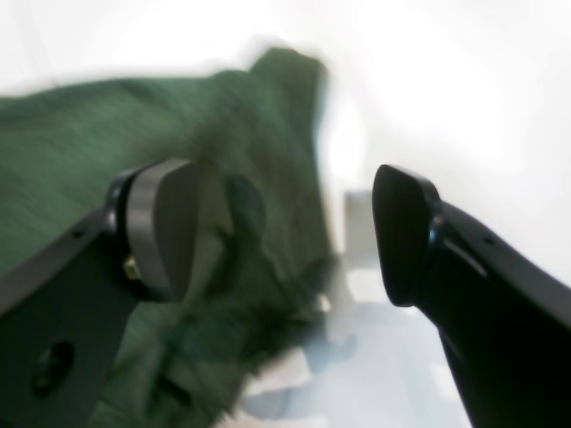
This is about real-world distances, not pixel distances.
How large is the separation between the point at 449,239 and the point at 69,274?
0.08 meters

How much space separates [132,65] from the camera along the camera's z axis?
0.550 ft

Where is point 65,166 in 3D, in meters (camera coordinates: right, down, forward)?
(-0.102, -0.022, 0.150)

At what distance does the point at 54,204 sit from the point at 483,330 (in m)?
0.17

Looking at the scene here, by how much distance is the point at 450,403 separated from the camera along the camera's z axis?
18.4cm

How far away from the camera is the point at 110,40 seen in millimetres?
170

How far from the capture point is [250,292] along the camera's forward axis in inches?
5.82

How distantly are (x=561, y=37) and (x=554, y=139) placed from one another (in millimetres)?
45

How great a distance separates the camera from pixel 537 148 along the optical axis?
0.16m

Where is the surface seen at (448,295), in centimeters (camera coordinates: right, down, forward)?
(3.7, 1.8, 7.3)

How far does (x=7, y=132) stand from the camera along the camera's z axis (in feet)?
0.50

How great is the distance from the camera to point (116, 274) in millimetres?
77

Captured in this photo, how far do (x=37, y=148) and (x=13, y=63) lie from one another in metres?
0.07

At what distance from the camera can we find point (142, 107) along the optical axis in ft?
0.48

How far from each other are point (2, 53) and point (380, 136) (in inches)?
8.40

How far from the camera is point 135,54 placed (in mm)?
169

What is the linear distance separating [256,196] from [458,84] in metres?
0.11

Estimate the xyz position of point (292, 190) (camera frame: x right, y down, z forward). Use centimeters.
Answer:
(0.3, -1.1, 14.7)
